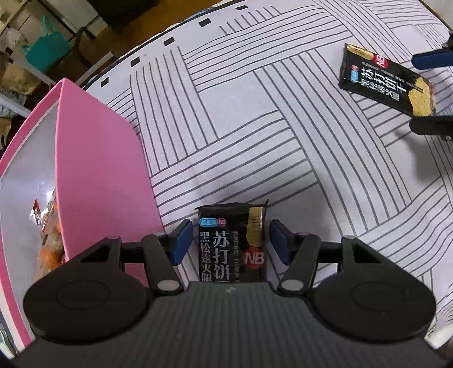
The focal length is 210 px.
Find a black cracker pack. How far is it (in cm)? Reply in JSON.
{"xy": [232, 253], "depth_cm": 14.6}
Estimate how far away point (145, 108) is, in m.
0.209
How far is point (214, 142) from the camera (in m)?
0.180
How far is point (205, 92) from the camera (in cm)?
19.4
